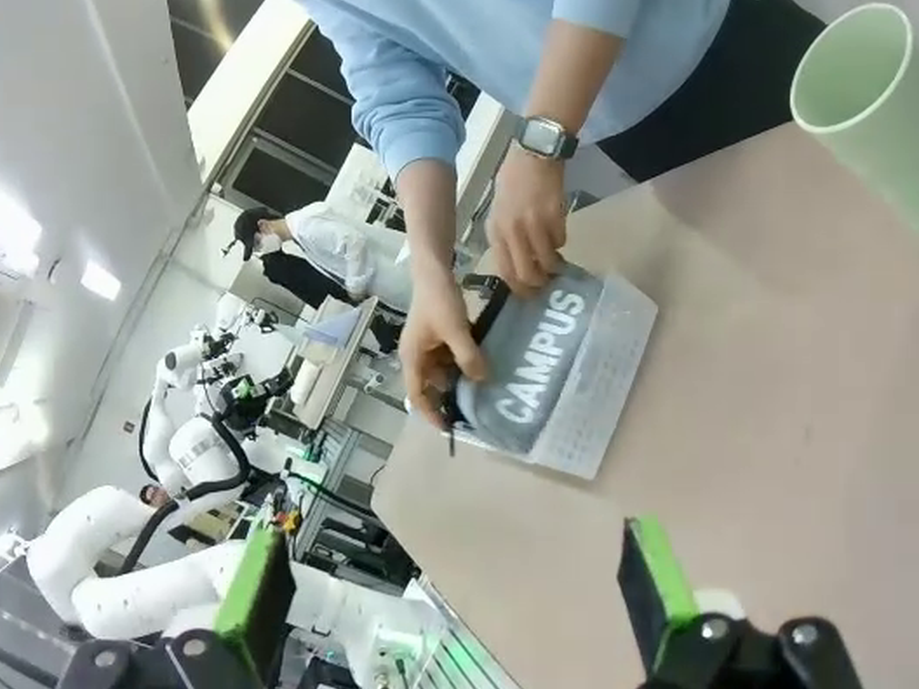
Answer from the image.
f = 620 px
> Suppose a lens blur is added that grows stronger with distance from the camera. Which of the pale green cup or the grey pouch would be less blurred?
the pale green cup
> If you cut the picture in two and binned the half without the pale green cup, which half, left or right, did you bin?
left
> If my eyes are on the grey pouch and I'm where the camera is, should I glance right or left to spot the pale green cup?
right
> Someone ordered these by distance from the lens, farthest first: the pale green cup, then the grey pouch. Is that wrong or correct?
wrong
> If the photo were rotated 90 degrees clockwise, which would be further left: the grey pouch or the pale green cup?
the grey pouch
> Rotate this image 180 degrees: would the pale green cup then appear lower than the grey pouch?
yes
